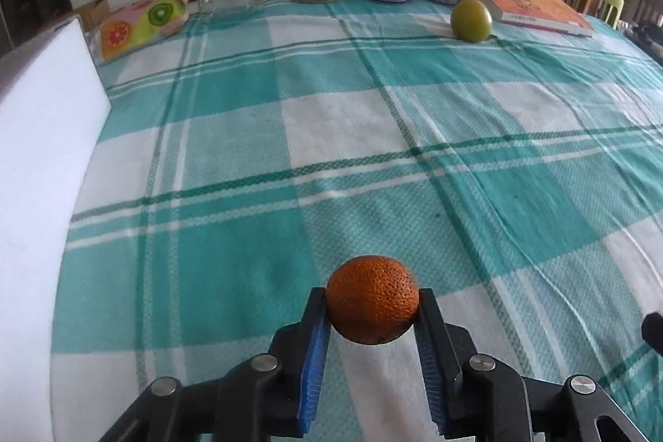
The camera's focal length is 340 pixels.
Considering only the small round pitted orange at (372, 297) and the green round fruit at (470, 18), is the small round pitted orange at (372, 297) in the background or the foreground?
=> the foreground
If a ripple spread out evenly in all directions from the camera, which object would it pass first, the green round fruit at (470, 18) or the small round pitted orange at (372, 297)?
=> the small round pitted orange
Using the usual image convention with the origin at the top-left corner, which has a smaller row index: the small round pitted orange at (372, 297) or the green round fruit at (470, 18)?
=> the green round fruit
